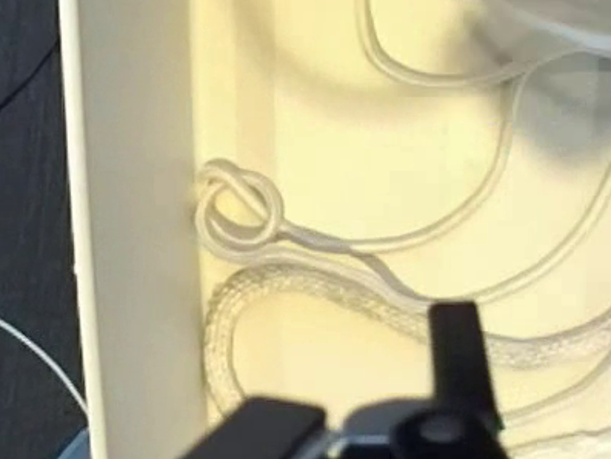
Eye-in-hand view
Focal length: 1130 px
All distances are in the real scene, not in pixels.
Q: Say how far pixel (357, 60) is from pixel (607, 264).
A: The distance of pixel (357, 60) from pixel (607, 264) is about 15.7 centimeters.
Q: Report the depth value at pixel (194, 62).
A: Along the camera's viewing axis, pixel (194, 62) is 54.7 centimeters out.
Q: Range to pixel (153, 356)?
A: Relative to the camera, pixel (153, 356) sits at a depth of 49.3 centimeters.
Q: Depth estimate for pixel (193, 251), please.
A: The distance from the camera to pixel (193, 251) is 55.5 centimeters.
